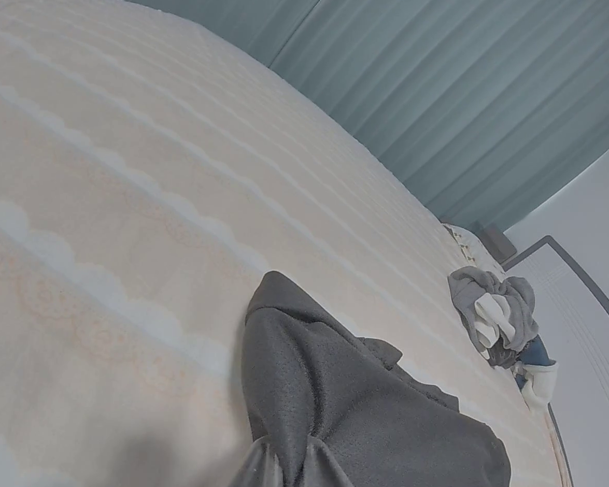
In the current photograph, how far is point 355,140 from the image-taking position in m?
1.118

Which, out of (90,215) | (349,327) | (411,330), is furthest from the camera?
(411,330)

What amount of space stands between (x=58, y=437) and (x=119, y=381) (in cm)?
2.9

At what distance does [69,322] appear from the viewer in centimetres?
7.5

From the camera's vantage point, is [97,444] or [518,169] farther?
[518,169]

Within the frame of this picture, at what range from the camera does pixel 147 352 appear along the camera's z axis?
8.9 cm

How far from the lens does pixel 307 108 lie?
2.771 feet

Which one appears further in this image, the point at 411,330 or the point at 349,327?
the point at 411,330

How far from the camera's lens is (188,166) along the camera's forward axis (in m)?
0.194

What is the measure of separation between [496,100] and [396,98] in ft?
1.823

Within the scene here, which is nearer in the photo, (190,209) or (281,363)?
(281,363)

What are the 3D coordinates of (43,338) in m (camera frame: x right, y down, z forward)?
(-0.091, 0.028, 0.065)

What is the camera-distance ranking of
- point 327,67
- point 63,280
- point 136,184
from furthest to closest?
point 327,67, point 136,184, point 63,280

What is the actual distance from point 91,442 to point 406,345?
0.805 feet

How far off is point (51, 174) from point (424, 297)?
0.407 metres

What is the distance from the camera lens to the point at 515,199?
1.485m

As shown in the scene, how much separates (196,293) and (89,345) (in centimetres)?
5.6

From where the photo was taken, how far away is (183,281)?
0.407 ft

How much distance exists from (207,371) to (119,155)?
0.148 m

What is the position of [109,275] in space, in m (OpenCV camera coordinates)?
(-0.084, 0.010, 0.099)

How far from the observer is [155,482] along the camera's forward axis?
0.058 meters

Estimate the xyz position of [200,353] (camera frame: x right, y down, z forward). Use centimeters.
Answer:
(-4.5, 4.6, 10.4)

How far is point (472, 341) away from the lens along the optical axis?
41.8 cm
